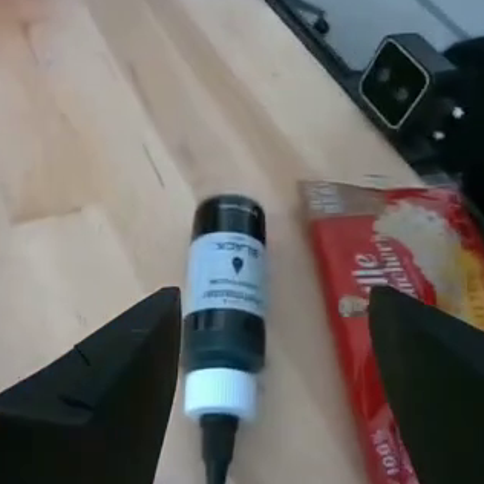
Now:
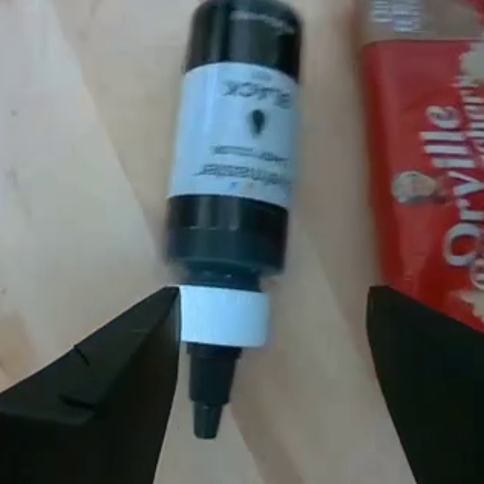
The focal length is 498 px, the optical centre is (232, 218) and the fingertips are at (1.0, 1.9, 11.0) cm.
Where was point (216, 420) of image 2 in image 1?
[221, 474]
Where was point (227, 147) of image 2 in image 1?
[219, 280]
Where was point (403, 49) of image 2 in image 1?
[334, 223]
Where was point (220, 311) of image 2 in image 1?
[220, 384]
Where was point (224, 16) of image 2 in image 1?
[213, 207]
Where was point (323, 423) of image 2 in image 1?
out of view
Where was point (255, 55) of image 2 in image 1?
[233, 227]
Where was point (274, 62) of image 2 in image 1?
[246, 230]
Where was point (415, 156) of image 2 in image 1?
[352, 286]
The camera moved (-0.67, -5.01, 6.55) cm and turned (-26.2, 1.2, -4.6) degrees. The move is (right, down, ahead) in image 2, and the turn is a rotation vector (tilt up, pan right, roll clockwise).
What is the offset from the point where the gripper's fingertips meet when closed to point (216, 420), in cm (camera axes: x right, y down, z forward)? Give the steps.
In image 1: (221, 474)
Lens distortion: small
Corrected for the turn = (221, 474) rotated by (26.2, -1.2, 4.6) degrees = (203, 225)
Shift in y = 225 − 420 = -195 px
Pixels from centre = 225 − 218 = 7 px
Depth = (focal length × move down − pixels from centre × move ahead) / shift = (498 × (-5.01) − 7 × 6.55) / (-195) = (-2494.98 − 45.85) / (-195) = -2540.83 / (-195) = 13.0 cm
Right of the camera = (x − centre x) × depth / focal length = (216 − 232) × 13.0 / 498 = -0.4 cm
Down from the camera = (y − centre y) × depth / focal length = (420 − 218) × 13.0 / 498 = 5.3 cm
Offset = (right, down, depth) − fingertips = (-0.4, 5.3, 13.0) − (1.0, 1.9, 11.0) = (-1.4, 3.4, 2.0) cm
Between the fingers? no
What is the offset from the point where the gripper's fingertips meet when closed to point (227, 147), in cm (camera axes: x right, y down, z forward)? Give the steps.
In image 1: (219, 280)
Lens distortion: small
Corrected for the turn = (219, 280) rotated by (26.2, -1.2, 4.6) degrees = (212, 44)
Shift in y = 44 − 147 = -103 px
Pixels from centre = 44 − 218 = -174 px
Depth = (focal length × move down − pixels from centre × move ahead) / shift = (498 × (-5.01) − (-174) × 6.55) / (-103) = (-2494.98 − (-1139.7)) / (-103) = -1355.28 / (-103) = 13.2 cm
Right of the camera = (x − centre x) × depth / focal length = (227 − 232) × 13.2 / 498 = -0.1 cm
Down from the camera = (y − centre y) × depth / focal length = (147 − 218) × 13.2 / 498 = -1.9 cm
Offset = (right, down, depth) − fingertips = (-0.1, -1.9, 13.2) − (1.0, 1.9, 11.0) = (-1.1, -3.8, 2.2) cm
Between the fingers? no
